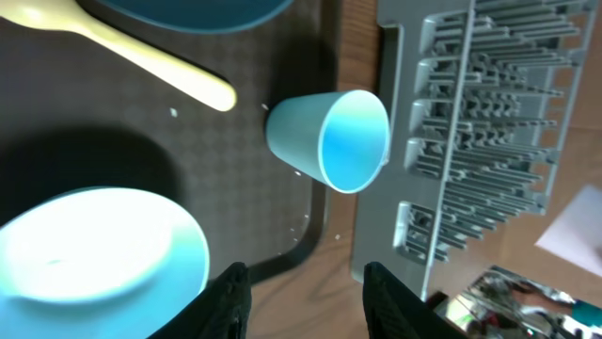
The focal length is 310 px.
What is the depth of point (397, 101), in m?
0.33
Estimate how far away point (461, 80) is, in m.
0.28
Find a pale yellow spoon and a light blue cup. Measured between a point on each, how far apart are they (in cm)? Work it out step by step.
Pale yellow spoon: at (42, 14), depth ≈ 16.2 cm
Light blue cup: at (343, 135), depth ≈ 27.0 cm
Difference across the image ≈ 18.3 cm
Depth difference = 27.0 - 16.2 = 10.8 cm
Straight-line distance = √(difference across the image² + depth difference²) = √(18.3² + 10.8²) = 21.2 cm
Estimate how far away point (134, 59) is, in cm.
19.4
